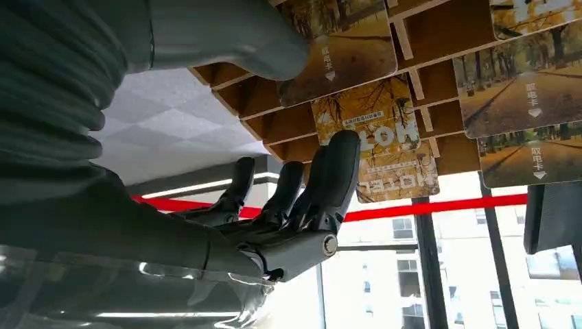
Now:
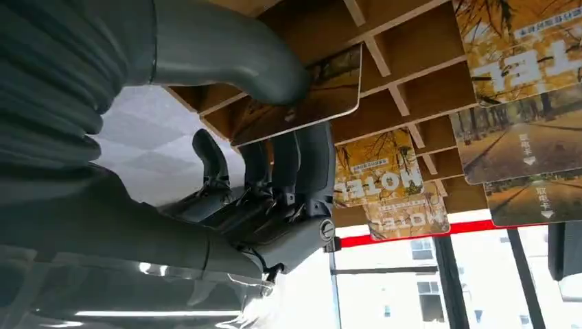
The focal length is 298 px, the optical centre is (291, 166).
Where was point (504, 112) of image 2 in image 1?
[512, 60]
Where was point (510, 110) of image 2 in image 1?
[519, 57]
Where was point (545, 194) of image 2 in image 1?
[540, 154]
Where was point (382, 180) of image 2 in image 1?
[376, 135]
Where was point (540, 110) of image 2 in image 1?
[551, 56]
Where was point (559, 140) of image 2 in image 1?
[566, 91]
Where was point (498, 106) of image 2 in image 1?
[506, 53]
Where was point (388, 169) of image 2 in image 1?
[383, 123]
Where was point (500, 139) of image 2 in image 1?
[505, 89]
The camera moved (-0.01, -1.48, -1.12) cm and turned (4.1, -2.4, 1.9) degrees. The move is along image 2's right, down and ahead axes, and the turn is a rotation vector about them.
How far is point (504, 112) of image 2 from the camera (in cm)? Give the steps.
Match in image 1: (512, 60)
Lens distortion: small
Corrected for the turn = (512, 60) rotated by (-4.1, 2.4, -1.9) degrees = (523, 73)
Disparity in y = 73 − 112 = -39 px
Pixels from centre = 73 − 166 = -93 px
Depth = (focal length × move down − pixels from centre × move ahead) ÷ disparity = (298 × (-1.48) − (-93) × (-1.12)) ÷ (-39) = (-441.04 − 104.16) ÷ (-39) = -545.2 ÷ (-39) = 14.0 cm
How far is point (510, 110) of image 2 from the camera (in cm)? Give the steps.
Match in image 1: (519, 57)
Lens distortion: small
Corrected for the turn = (519, 57) rotated by (-4.1, 2.4, -1.9) degrees = (530, 70)
Disparity in y = 70 − 110 = -40 px
Pixels from centre = 70 − 166 = -96 px
Depth = (focal length × move down − pixels from centre × move ahead) ÷ disparity = (298 × (-1.48) − (-96) × (-1.12)) ÷ (-40) = (-441.04 − 107.52) ÷ (-40) = -548.56 ÷ (-40) = 13.7 cm
